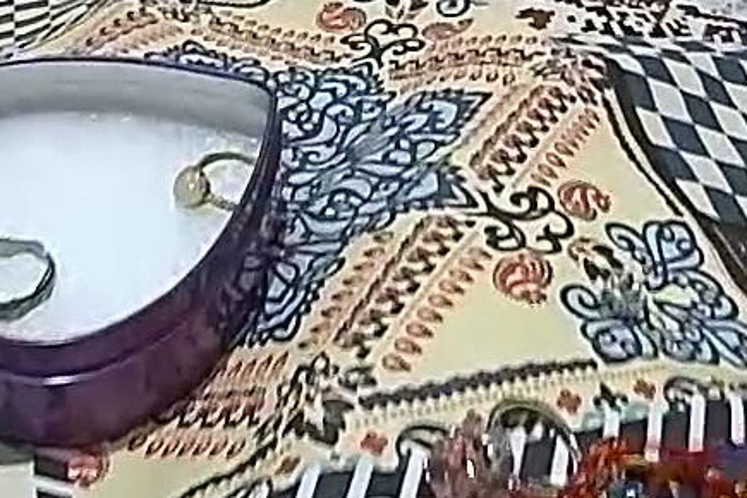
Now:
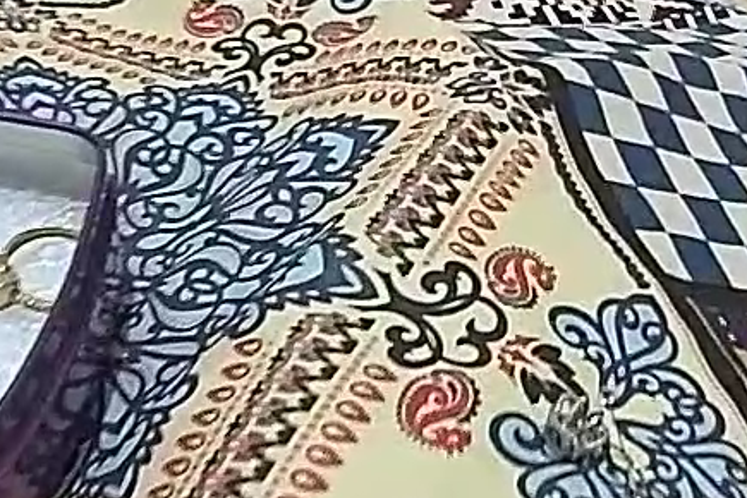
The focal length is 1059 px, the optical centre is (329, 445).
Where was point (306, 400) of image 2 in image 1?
[427, 268]
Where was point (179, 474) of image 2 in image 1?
[333, 316]
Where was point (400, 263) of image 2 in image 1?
[495, 185]
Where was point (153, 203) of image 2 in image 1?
[300, 151]
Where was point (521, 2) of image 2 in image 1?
[591, 18]
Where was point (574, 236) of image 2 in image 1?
[626, 177]
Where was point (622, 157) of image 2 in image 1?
[667, 128]
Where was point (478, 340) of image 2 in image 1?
[552, 238]
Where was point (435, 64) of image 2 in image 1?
[520, 53]
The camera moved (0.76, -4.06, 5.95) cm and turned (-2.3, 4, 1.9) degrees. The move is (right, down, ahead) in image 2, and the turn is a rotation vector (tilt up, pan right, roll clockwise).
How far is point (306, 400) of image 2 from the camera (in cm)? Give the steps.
In image 1: (427, 268)
Lens distortion: small
With the camera's turn undone = (427, 268) rotated by (2.3, -4, -1.9) degrees = (347, 223)
Shift in y = 223 - 400 = -177 px
Pixels from centre = 223 - 445 = -222 px
Depth = (focal length · move down - pixels from centre · move ahead) / shift = (1059 · (-4.06) - (-222) · 5.95) / (-177) = (-4299.54 - (-1320.9)) / (-177) = -2978.64 / (-177) = 16.8 cm
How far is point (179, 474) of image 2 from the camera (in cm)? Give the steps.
In image 1: (333, 316)
Lens distortion: small
With the camera's turn undone = (333, 316) rotated by (2.3, -4, -1.9) degrees = (254, 273)
Shift in y = 273 - 474 = -201 px
Pixels from centre = 273 - 445 = -172 px
Depth = (focal length · move down - pixels from centre · move ahead) / shift = (1059 · (-4.06) - (-172) · 5.95) / (-201) = (-4299.54 - (-1023.4)) / (-201) = -3276.14 / (-201) = 16.3 cm
